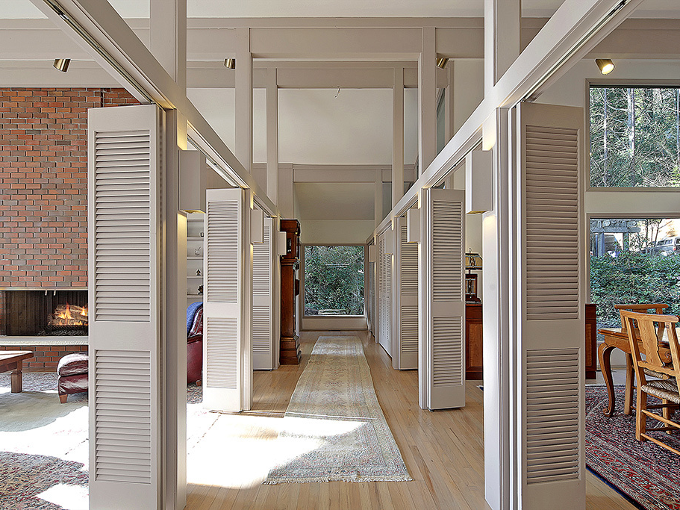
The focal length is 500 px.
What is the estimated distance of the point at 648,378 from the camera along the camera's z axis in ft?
19.6

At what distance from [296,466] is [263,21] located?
13.7 ft

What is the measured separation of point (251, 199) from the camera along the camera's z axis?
4812 millimetres

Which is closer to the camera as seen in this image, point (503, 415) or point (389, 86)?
point (503, 415)

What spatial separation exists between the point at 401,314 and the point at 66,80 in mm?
5052

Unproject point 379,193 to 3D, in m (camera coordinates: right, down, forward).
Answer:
(0.80, -1.25, 10.14)

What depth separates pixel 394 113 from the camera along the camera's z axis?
7.08 metres

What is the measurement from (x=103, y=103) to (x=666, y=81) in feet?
26.1

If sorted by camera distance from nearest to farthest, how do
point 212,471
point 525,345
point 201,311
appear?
point 525,345 → point 212,471 → point 201,311

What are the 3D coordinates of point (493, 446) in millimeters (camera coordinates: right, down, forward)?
(770, 960, 2513)

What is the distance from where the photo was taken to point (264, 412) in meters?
4.53

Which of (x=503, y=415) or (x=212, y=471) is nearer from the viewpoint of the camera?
(x=503, y=415)

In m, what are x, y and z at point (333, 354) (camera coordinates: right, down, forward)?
(-0.11, 1.61, 8.15)

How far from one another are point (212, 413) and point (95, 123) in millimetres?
2858

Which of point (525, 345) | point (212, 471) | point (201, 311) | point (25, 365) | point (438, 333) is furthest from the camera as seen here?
point (25, 365)

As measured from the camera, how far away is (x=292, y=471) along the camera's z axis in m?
3.09

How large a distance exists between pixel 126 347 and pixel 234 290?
2162mm

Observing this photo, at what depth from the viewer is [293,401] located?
4.93 m

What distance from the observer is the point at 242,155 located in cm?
482

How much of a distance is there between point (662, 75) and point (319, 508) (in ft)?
24.5

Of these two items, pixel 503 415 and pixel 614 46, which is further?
pixel 614 46

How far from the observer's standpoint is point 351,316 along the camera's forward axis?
42.2 ft

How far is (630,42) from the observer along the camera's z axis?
189 inches
